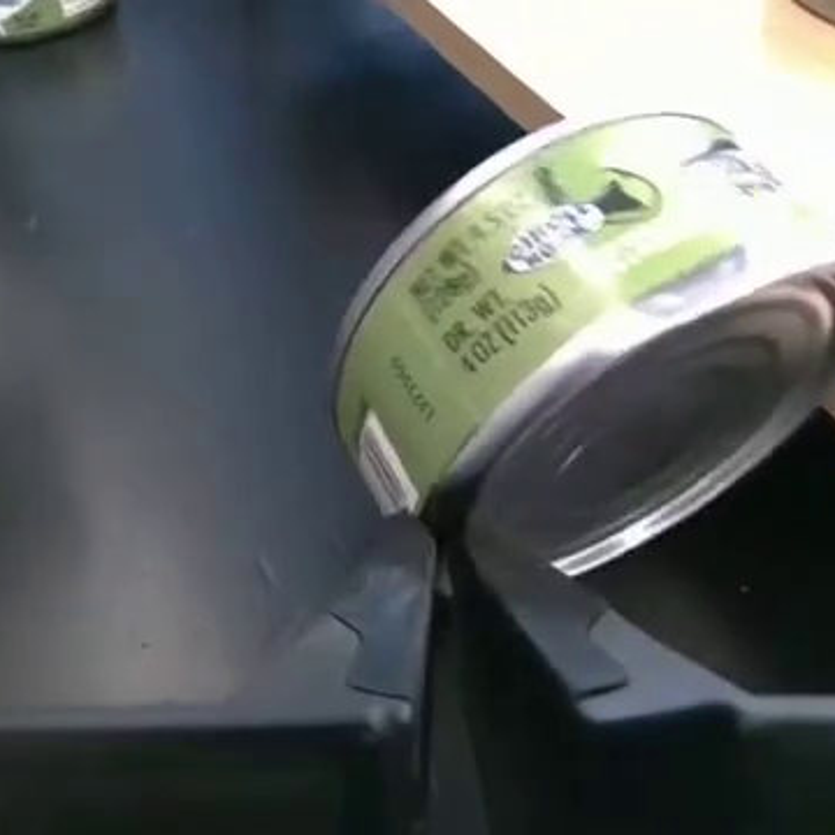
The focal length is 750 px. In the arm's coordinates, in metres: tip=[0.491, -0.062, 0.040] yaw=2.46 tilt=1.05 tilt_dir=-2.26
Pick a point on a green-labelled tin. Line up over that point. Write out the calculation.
Green-labelled tin: at (597, 328)
Spot straight below the gripper: (449, 549)
Offset right in the picture ≈ 0.015 m
Offset up in the picture ≈ 0.011 m
Picture right, in the arm's axes = (cos(yaw), sin(yaw)) = (cos(2.46), sin(2.46)) = (-0.777, 0.630)
Picture up, in the arm's axes = (-sin(yaw), cos(yaw)) = (-0.630, -0.777)
Move = offset right · picture right + offset up · picture up = 0.015 · (-0.777, 0.630) + 0.011 · (-0.630, -0.777) = (-0.019, 0.001) m
Target = tip + move = (0.491, -0.062) + (-0.019, 0.001) = (0.472, -0.061) m
Length of the move = √((-0.019)² + 0.001²) = 0.019 m
Lined up already (within 0.02 m)? 0.019 < 0.02, so yes
